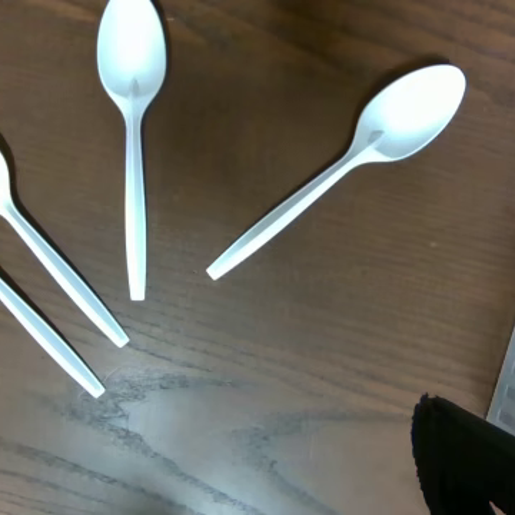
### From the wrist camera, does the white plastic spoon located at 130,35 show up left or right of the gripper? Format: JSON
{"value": "left"}

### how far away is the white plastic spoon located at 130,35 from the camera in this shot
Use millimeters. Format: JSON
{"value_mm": 248}

